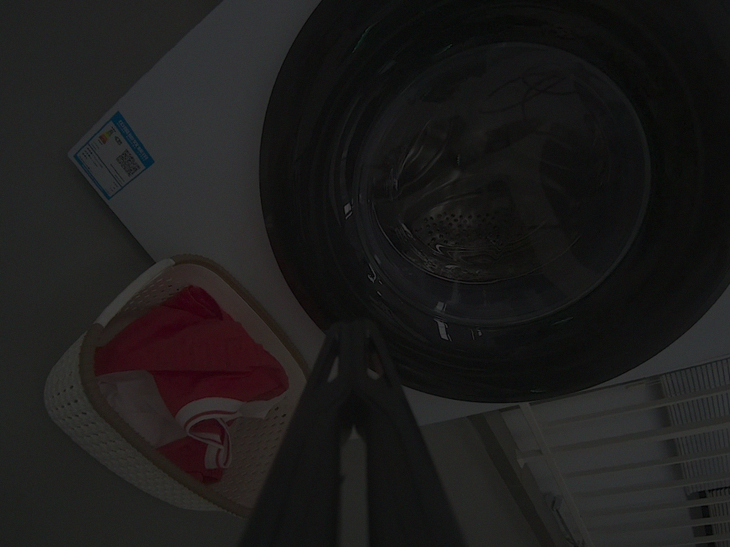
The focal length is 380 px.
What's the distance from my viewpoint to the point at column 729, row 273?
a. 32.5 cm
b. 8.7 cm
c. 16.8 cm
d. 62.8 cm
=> a
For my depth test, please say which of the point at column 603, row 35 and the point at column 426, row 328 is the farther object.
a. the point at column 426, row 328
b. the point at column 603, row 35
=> a
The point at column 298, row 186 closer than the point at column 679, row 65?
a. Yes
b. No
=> b
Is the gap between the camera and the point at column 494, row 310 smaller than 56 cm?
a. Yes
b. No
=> a
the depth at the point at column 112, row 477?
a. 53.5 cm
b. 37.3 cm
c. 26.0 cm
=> b
